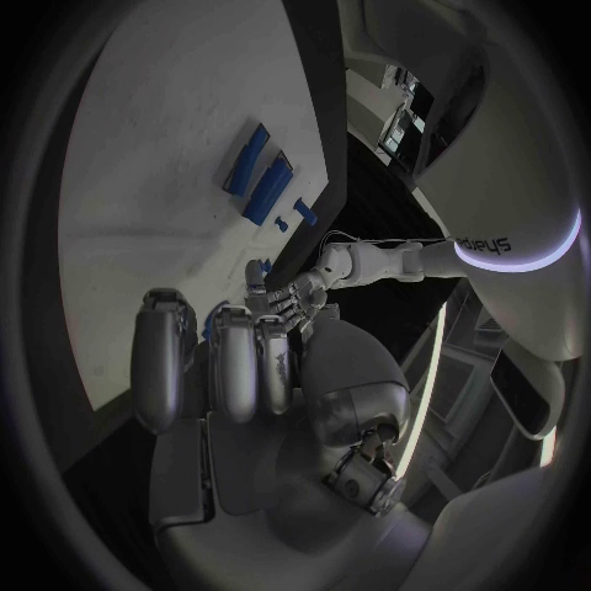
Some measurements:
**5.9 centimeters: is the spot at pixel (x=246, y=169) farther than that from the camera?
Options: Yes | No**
Yes

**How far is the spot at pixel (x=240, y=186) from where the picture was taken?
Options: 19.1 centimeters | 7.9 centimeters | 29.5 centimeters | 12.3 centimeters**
12.3 centimeters

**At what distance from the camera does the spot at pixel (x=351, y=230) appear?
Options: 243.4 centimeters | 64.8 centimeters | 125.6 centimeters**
125.6 centimeters

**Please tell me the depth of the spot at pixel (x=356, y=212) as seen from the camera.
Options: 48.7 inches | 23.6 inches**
48.7 inches

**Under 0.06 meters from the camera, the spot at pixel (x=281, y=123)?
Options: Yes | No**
No

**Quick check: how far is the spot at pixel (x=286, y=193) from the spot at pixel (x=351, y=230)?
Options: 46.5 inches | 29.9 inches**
46.5 inches

